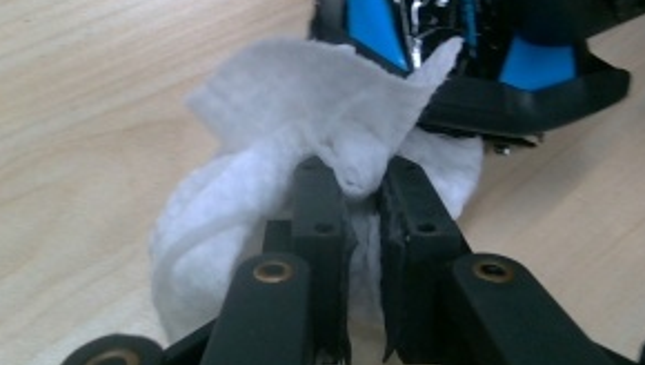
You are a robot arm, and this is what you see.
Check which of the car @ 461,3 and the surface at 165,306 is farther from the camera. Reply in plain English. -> The car @ 461,3, I'd say.
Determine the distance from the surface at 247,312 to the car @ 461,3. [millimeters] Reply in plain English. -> About 88 millimeters, straight-line.
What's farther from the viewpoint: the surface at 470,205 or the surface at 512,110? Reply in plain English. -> The surface at 470,205 is more distant.
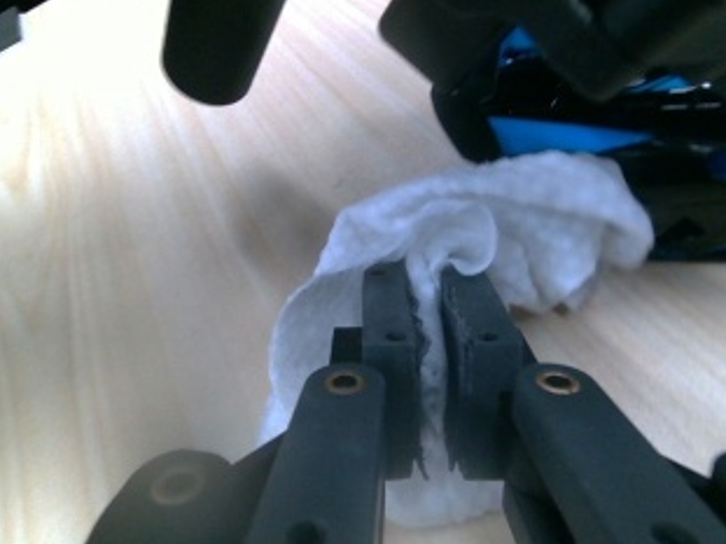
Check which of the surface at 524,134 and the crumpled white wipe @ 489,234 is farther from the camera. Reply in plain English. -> The surface at 524,134, I'd say.
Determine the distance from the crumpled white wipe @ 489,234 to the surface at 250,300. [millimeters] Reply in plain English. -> About 77 millimeters, straight-line.
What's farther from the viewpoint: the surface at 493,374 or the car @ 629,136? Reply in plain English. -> The car @ 629,136 is more distant.
